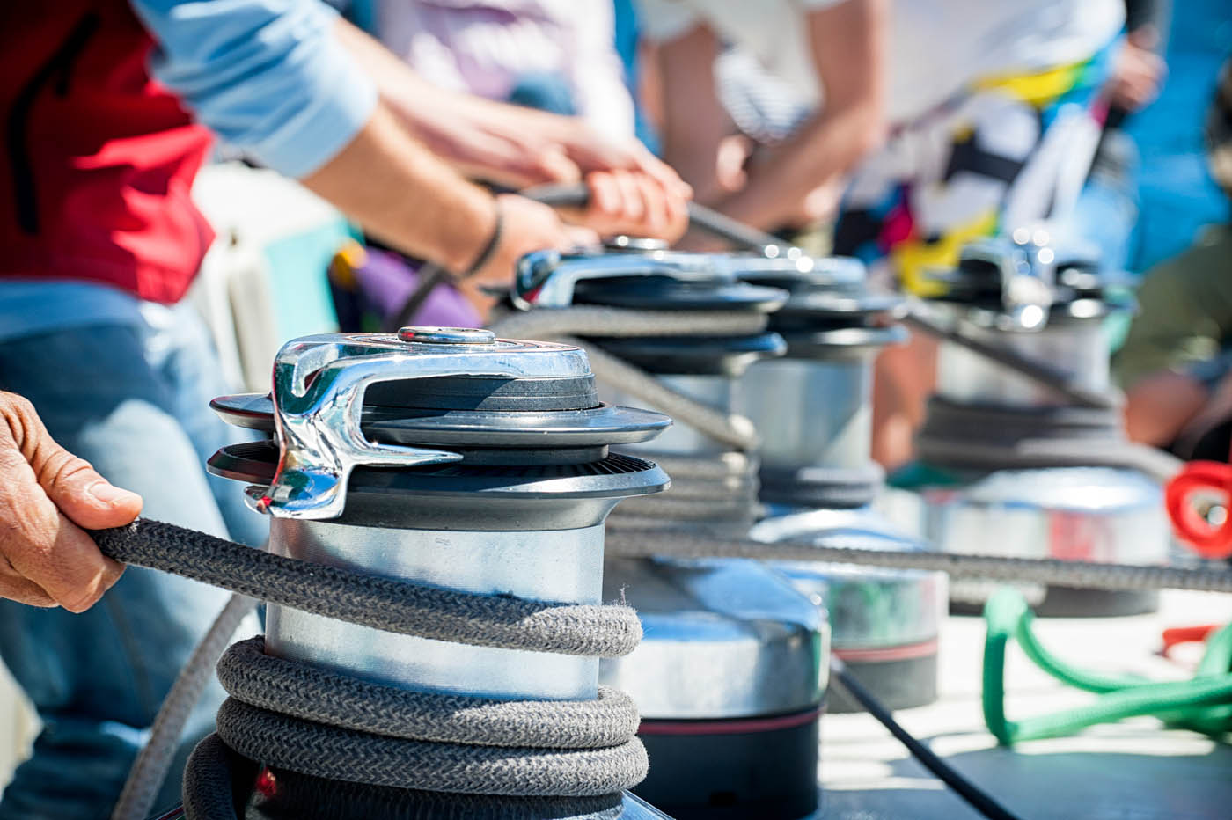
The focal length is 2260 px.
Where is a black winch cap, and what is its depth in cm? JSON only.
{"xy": [677, 293], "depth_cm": 107.7}
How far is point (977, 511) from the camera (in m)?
1.62
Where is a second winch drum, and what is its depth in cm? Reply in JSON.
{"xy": [1030, 431], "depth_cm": 165.7}
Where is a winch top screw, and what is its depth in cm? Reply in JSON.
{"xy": [447, 335], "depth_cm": 80.7}
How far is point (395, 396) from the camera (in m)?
0.78
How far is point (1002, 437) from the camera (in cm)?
166.0
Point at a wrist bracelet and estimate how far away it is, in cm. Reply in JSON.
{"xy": [489, 246], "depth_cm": 150.5}
